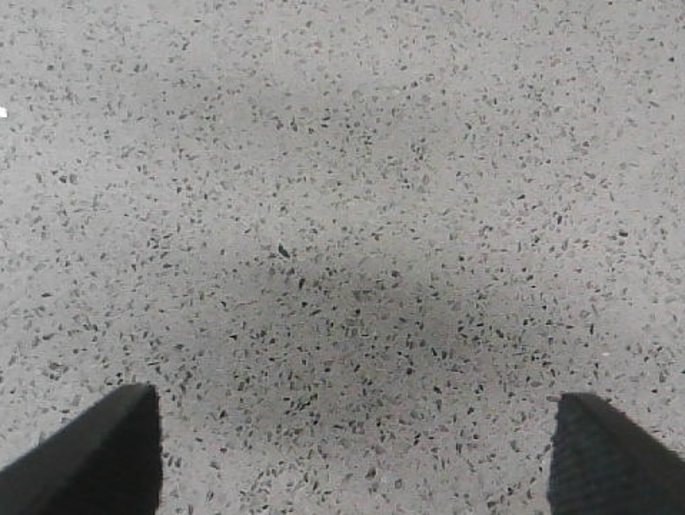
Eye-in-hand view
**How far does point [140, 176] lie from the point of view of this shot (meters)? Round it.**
0.26 m

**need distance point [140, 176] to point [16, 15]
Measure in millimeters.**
90 mm

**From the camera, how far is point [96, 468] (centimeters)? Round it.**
9 cm

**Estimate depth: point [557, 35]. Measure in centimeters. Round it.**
27 cm

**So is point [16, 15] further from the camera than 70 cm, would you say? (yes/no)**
no

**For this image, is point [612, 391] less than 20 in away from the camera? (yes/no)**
yes

